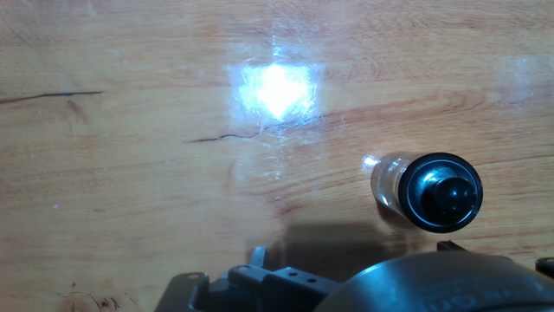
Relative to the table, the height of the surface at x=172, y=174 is 0.0 cm.
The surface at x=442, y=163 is 11.6 cm above the table.
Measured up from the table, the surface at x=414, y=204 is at 11.7 cm.
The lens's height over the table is 42.7 cm.
